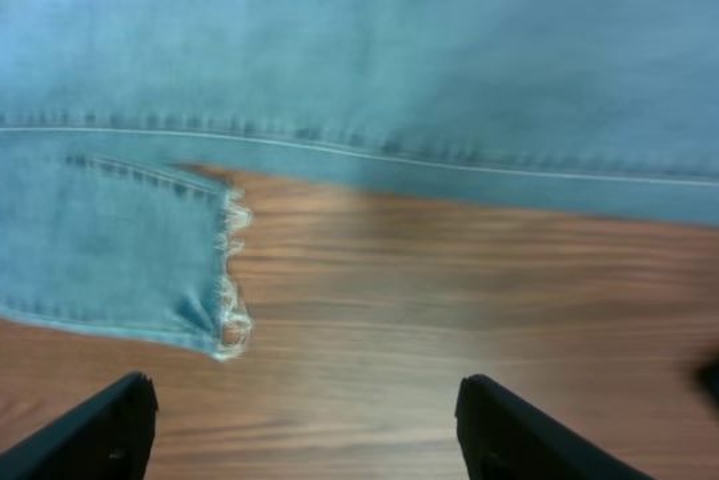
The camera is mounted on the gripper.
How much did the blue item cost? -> Can't tell from the photo.
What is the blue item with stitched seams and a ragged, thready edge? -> It is a denim garment.
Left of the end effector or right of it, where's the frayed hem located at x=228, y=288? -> left
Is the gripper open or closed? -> The gripper is open.
